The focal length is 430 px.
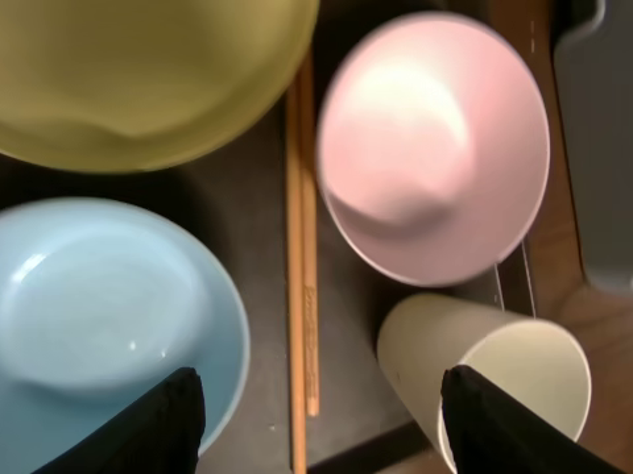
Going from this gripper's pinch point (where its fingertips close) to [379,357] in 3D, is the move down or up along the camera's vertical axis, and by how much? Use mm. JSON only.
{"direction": "down", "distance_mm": 34}

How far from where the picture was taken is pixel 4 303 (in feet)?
0.611

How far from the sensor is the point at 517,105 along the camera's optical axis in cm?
20.8

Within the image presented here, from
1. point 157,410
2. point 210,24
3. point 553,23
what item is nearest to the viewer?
point 157,410

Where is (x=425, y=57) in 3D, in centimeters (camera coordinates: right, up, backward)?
(5.2, 8.6, -20.3)

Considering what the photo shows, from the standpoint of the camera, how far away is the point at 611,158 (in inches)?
9.68

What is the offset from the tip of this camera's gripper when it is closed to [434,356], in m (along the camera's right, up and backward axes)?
(0.051, -0.017, -0.088)

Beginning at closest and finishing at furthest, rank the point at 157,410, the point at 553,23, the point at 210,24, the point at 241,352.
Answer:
the point at 157,410 → the point at 241,352 → the point at 210,24 → the point at 553,23

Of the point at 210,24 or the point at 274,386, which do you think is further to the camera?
the point at 274,386

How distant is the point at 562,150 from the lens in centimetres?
27.1

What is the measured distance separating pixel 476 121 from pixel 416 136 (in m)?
0.032

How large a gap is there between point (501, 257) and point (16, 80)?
232 mm

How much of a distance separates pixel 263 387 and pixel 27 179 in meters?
0.150

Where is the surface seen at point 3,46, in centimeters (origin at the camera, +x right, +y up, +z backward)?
(-13.1, 8.0, -17.9)

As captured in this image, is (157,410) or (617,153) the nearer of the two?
(157,410)

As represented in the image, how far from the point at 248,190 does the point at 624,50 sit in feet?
0.688

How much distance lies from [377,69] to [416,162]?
0.058 meters

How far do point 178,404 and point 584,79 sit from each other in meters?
0.275

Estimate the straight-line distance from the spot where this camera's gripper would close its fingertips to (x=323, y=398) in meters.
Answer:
0.156

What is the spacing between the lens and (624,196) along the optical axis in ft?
0.804

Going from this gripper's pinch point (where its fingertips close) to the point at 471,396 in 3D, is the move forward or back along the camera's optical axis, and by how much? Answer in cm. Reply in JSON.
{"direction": "back", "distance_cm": 1.9}

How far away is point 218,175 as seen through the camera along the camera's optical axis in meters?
0.210

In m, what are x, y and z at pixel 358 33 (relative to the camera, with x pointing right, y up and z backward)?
(0.022, 0.106, -0.222)

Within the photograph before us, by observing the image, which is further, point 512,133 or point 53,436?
point 512,133

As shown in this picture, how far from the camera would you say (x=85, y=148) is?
18.8 centimetres

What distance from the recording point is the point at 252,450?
9.13 inches

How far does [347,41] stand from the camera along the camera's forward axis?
0.724ft
